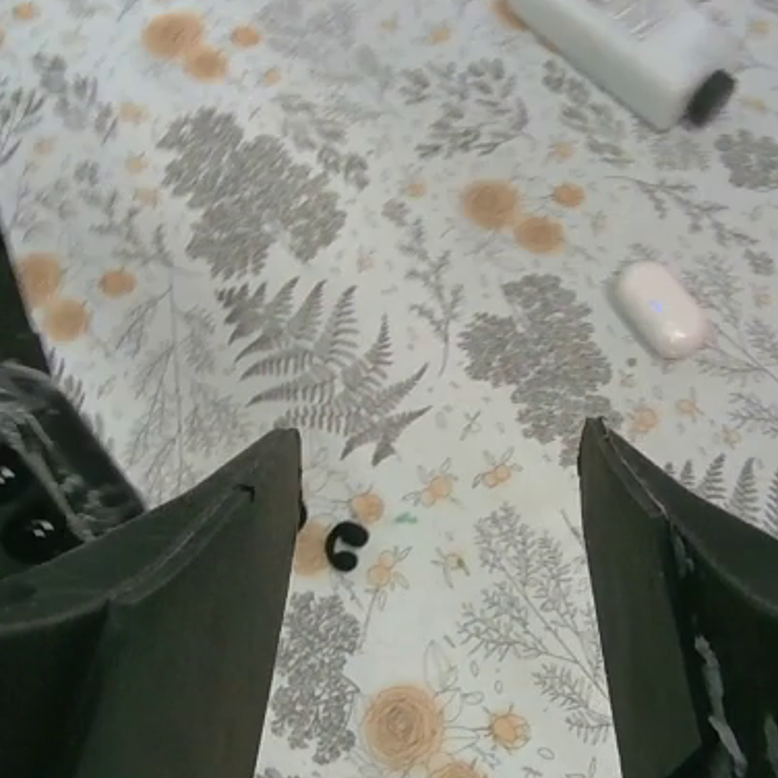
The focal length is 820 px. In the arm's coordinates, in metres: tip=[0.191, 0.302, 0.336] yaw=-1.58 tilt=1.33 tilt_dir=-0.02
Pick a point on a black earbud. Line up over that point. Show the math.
Black earbud: at (352, 534)
Spot straight below the gripper: (436, 642)
Gap right in the picture ≈ -0.047 m
Gap up in the picture ≈ 0.056 m
Picture right, in the arm's axes = (cos(yaw), sin(yaw)) = (cos(-1.58), sin(-1.58)) = (-0.009, -1.000)
Picture up, in the arm's axes = (-sin(yaw), cos(yaw)) = (1.000, -0.009)
Move = gap right * picture right + gap up * picture up = -0.047 * (-0.009, -1.000) + 0.056 * (1.000, -0.009) = (0.056, 0.046) m
Target = tip + move = (0.191, 0.302) + (0.056, 0.046) = (0.247, 0.348) m
Length of the move = sqrt(0.056^2 + 0.046^2) = 0.072 m
Lined up before the move (within 0.02 m)? 0.072 >= 0.02, so no
